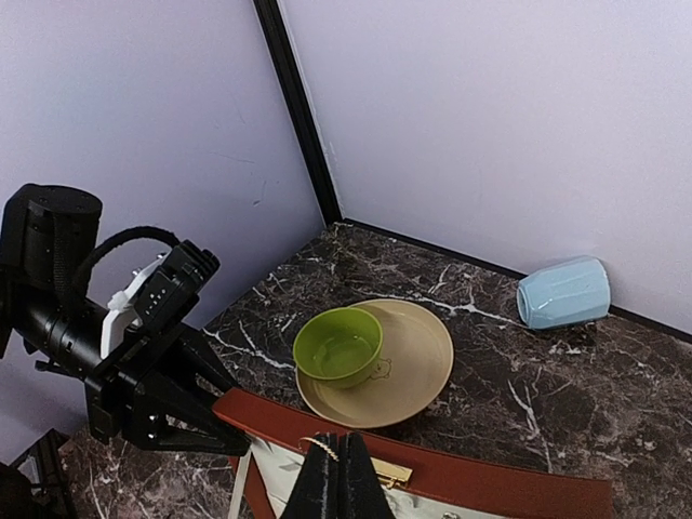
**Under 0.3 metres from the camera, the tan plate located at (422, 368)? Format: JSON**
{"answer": false}

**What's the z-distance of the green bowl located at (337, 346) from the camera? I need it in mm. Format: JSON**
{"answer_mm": 486}

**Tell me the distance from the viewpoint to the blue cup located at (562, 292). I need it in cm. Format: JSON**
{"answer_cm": 38.8}

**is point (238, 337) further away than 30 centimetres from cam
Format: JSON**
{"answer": true}

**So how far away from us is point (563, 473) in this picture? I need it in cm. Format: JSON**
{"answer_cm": 28.7}

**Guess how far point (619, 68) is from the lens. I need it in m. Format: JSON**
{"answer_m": 0.276}

